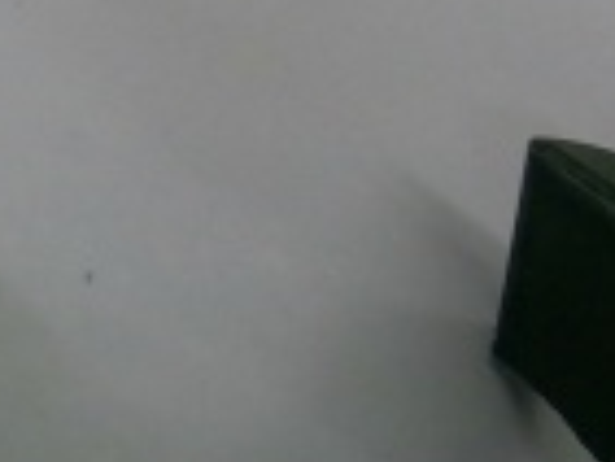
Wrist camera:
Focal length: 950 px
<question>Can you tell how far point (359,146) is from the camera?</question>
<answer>Roughly 4.6 in</answer>
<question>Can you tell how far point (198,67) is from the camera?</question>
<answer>Roughly 4.6 in</answer>
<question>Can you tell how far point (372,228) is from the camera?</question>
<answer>Roughly 4.5 in</answer>
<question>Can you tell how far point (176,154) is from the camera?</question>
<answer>Roughly 4.4 in</answer>
